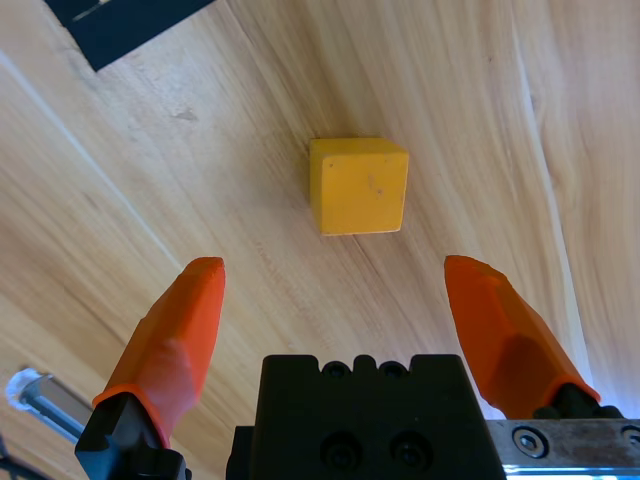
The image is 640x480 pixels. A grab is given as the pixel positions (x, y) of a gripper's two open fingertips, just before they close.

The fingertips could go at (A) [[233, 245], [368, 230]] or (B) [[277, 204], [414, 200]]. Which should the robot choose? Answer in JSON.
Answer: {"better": "B", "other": "slips"}

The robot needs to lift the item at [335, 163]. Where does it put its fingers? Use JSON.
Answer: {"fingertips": [[271, 139], [415, 208]]}

